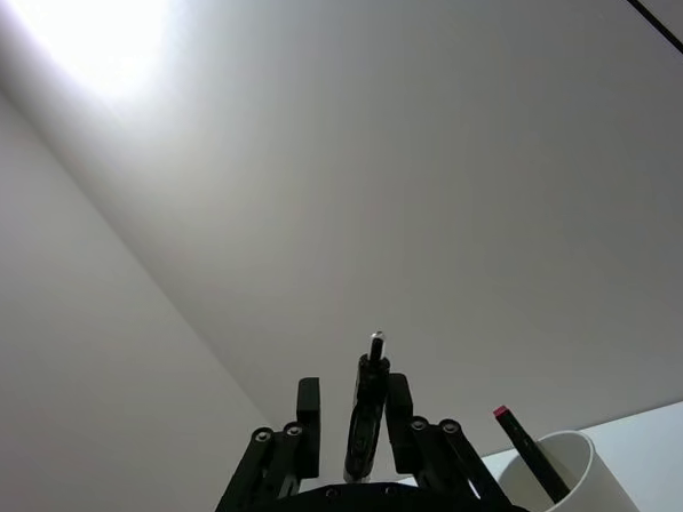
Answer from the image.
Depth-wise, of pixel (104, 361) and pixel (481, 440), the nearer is pixel (481, 440).
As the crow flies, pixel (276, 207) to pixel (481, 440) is 443 millimeters.
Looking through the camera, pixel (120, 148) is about 814 millimeters away.
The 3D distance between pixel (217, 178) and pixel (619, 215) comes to 543 millimeters.
